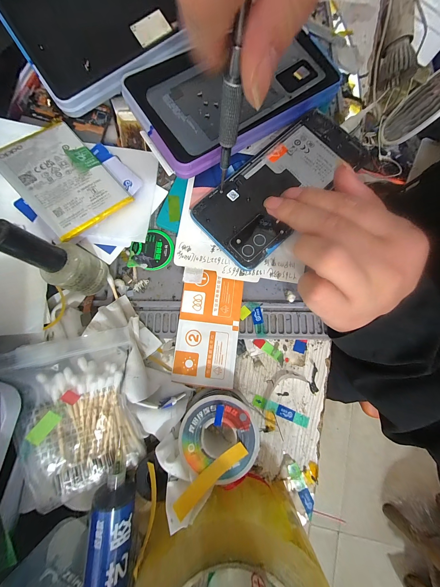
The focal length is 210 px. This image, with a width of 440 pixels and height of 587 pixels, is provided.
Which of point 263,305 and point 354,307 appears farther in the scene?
point 263,305

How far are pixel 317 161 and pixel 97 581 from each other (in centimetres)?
33.3

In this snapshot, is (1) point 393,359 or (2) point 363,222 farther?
(1) point 393,359

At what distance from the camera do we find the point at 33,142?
0.545ft

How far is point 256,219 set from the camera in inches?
7.03

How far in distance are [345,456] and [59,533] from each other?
114.8cm

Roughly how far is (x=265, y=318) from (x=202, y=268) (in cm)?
6.8

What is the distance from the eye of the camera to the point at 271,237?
0.177m

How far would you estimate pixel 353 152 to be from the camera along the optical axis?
0.194 m

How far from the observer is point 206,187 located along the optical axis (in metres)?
0.193

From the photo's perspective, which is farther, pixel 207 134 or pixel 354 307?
pixel 207 134

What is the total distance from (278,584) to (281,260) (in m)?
0.202

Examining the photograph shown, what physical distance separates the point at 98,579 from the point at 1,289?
0.189 m

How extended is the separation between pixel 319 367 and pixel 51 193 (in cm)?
25.7

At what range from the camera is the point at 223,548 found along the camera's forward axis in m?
0.125

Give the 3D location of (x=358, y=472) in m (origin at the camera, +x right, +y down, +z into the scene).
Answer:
(0.564, 0.730, 0.859)

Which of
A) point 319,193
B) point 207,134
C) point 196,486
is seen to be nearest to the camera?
point 196,486

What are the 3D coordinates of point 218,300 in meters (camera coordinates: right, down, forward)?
(-0.001, 0.006, 0.177)

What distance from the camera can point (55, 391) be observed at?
0.438 ft

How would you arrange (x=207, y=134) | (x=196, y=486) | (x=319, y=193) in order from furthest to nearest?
1. (x=207, y=134)
2. (x=319, y=193)
3. (x=196, y=486)

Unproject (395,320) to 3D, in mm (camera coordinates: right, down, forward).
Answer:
(133, 21, 159)

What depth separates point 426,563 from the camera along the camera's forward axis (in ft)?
2.167

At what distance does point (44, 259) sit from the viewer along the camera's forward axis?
0.437 ft
